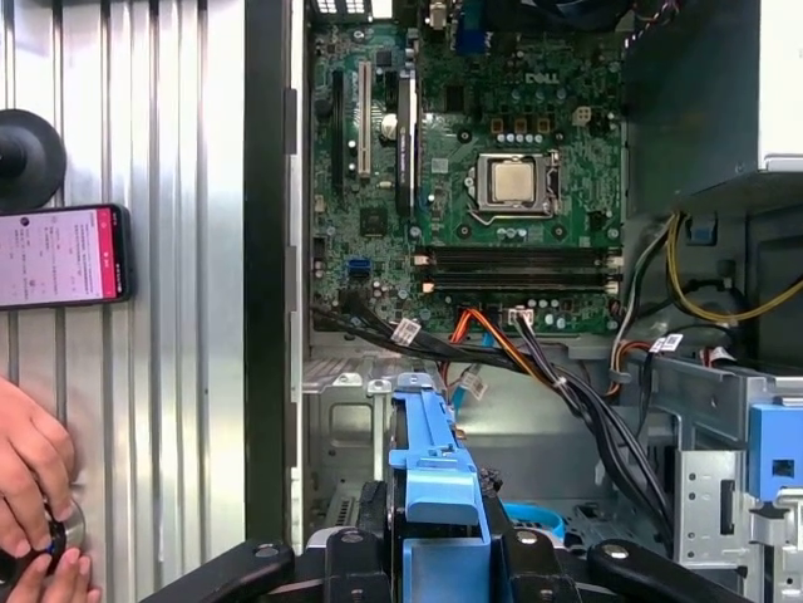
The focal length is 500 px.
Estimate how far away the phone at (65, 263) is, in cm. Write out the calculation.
Actual span ~ 8.0 cm
Opposite edges: (61, 207), (68, 306)
Span in the image = sqrt((68 - 61)**2 + (306 - 207)**2) = 99 px
Depth = focal length * actual span / span in the image = 500 * 8.0 / 99 = 40.4 cm
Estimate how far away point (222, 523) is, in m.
0.41
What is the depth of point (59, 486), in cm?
38.5
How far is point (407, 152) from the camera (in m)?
0.32
